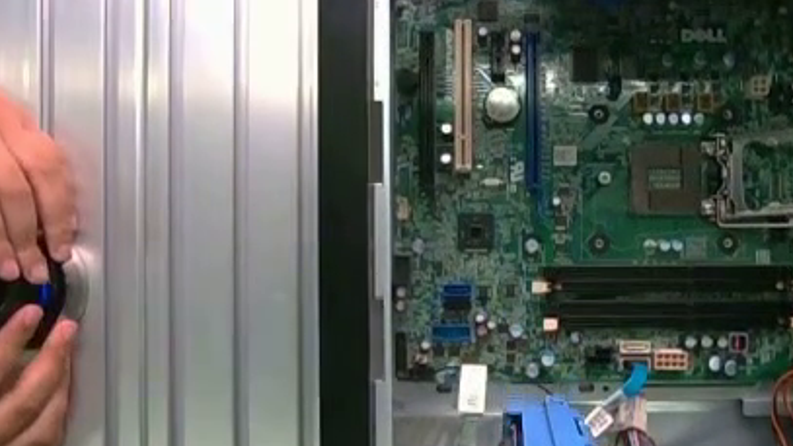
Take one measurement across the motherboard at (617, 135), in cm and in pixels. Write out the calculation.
Physical size ≈ 21.6 cm
Edges: (617, 4), (617, 374)
Apparent size = 374 - 4 = 370 px
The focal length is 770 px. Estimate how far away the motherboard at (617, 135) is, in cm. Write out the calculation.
Distance = focal length × physical size / apparent size = 770 × 21.6 / 370 = 45.0 cm
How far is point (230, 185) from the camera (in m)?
0.47
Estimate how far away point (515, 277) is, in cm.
44.9
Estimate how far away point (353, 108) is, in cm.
29.2
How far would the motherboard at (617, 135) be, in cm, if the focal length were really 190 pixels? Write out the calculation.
Distance = focal length × physical size / apparent size = 190 × 21.6 / 370 = 11.1 cm
